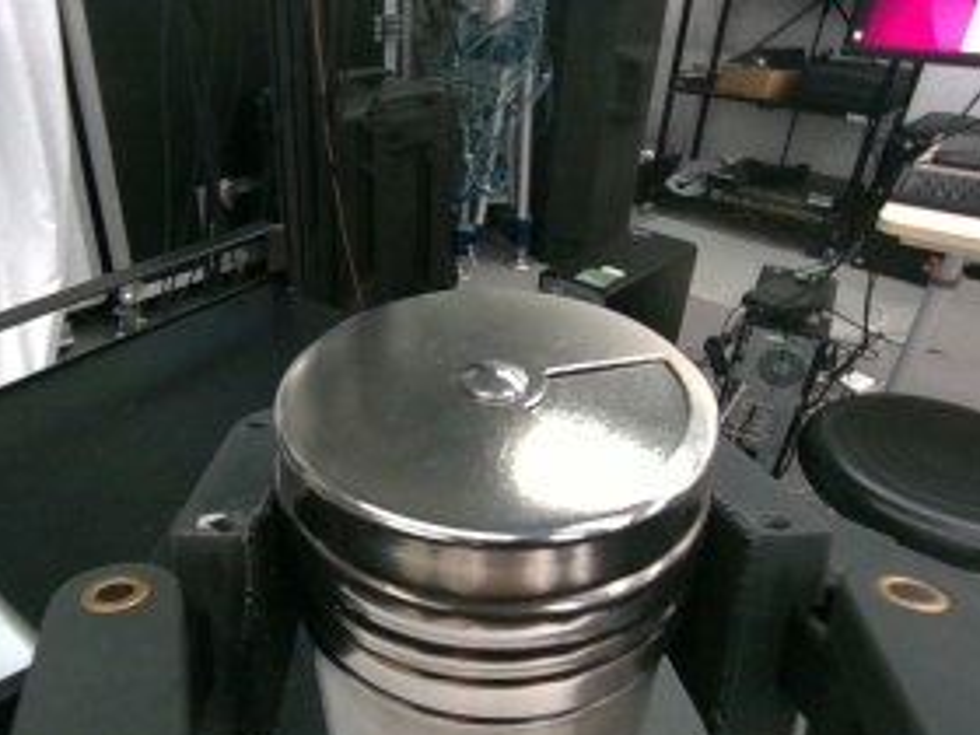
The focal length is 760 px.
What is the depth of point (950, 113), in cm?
238.1
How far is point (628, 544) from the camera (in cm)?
6.0
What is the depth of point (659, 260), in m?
1.65
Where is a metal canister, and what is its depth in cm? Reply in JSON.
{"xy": [495, 418], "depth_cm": 6.9}
